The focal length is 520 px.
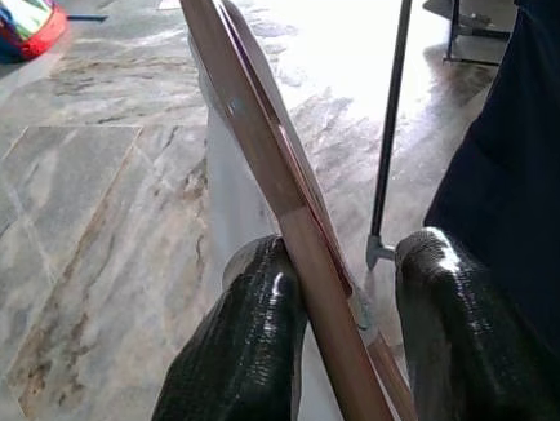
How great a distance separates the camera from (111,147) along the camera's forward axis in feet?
4.30

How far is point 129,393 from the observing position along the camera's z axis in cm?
86.3

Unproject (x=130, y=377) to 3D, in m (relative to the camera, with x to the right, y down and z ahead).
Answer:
(-0.250, 0.281, 0.881)

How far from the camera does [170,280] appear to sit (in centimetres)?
101.0

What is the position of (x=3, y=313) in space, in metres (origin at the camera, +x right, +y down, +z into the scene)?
(-0.521, 0.194, 1.006)

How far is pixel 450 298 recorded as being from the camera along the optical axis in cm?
6.9

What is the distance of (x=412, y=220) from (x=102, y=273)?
0.62m

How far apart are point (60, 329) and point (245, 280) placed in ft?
3.25

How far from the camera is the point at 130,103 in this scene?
1.43 meters

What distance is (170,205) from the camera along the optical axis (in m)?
1.15

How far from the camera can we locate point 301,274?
0.09 m

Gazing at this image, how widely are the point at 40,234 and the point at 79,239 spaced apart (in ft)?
0.31

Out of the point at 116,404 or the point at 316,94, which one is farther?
the point at 316,94

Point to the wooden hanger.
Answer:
(263, 137)

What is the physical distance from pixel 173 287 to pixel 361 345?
3.112ft

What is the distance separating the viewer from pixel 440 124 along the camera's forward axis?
4.083ft

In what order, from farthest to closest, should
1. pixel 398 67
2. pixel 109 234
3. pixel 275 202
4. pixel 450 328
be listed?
pixel 109 234
pixel 398 67
pixel 275 202
pixel 450 328

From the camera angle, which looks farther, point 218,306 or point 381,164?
point 381,164
